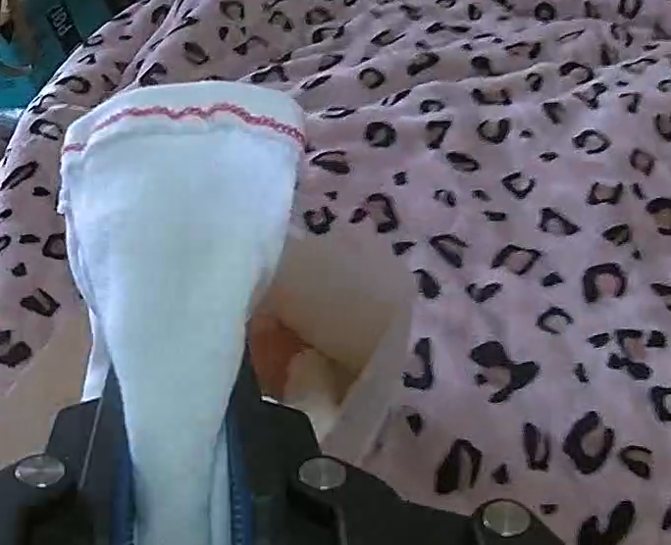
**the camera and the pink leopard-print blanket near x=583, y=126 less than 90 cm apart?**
Yes

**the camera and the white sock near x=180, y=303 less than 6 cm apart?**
No

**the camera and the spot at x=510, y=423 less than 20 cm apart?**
No

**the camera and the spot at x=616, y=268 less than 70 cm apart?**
Yes

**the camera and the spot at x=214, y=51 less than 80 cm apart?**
Yes

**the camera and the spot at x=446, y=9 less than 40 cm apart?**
No

